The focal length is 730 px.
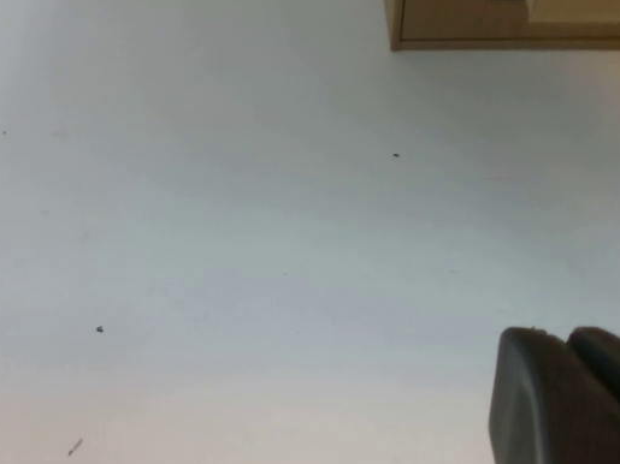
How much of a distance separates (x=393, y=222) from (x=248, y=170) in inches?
3.01

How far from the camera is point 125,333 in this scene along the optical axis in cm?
27.9

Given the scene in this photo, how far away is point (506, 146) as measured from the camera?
1.231 ft

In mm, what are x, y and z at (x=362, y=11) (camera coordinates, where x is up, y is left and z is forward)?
(145, -35, 483)

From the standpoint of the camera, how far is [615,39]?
1.445ft

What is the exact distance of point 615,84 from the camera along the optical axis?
421 mm

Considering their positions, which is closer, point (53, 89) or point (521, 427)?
point (521, 427)

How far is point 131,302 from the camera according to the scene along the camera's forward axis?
0.952 ft

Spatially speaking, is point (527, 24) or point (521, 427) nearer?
point (521, 427)

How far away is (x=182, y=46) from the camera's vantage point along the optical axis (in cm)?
44.4

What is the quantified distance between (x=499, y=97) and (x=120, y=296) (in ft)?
0.774

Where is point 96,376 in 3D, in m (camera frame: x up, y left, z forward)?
(-0.053, 0.078, 0.266)

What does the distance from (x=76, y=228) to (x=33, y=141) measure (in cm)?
7.4

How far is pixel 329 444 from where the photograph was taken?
25.1 centimetres

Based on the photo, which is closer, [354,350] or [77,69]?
[354,350]

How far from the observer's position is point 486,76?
0.425m

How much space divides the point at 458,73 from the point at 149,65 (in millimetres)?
179

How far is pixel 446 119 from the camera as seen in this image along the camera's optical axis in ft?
1.284

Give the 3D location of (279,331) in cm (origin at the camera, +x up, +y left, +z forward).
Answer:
(-3.9, 1.2, 28.3)

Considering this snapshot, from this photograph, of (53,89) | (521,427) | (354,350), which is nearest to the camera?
(521,427)

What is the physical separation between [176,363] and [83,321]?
0.042 m

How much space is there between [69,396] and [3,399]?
0.076ft

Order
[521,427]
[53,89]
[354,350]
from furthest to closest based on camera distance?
[53,89]
[354,350]
[521,427]
